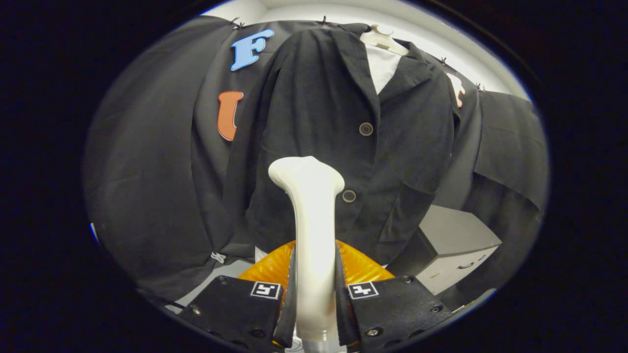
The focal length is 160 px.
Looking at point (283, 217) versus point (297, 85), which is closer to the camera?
point (297, 85)

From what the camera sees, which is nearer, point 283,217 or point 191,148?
point 283,217

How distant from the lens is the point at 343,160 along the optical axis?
24.2cm

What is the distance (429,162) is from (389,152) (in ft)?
0.301

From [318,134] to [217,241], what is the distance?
4.021 feet

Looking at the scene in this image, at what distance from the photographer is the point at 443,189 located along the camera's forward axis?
81.6 cm

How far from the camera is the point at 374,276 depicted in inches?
3.09

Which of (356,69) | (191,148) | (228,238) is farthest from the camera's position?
(228,238)

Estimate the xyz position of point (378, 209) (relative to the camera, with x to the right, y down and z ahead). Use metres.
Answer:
(0.107, 0.053, 0.269)

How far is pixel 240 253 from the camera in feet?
3.644

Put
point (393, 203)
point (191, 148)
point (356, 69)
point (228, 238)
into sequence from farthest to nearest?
1. point (228, 238)
2. point (191, 148)
3. point (393, 203)
4. point (356, 69)

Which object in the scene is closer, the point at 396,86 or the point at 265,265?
the point at 265,265

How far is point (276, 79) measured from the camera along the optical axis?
0.213 meters

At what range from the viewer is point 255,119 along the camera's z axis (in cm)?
24.6

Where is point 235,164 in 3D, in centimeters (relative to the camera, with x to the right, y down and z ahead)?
(-15.4, -3.9, 27.0)

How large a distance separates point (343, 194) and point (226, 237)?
111.3cm

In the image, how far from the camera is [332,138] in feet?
0.770

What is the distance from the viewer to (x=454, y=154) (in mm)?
732

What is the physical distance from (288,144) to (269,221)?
159 mm

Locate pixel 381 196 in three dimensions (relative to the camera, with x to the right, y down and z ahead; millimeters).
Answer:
(109, 26, 261)

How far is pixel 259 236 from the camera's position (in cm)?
28.6

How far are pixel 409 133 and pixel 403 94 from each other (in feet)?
0.263

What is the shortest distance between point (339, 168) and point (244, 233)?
1.081 metres
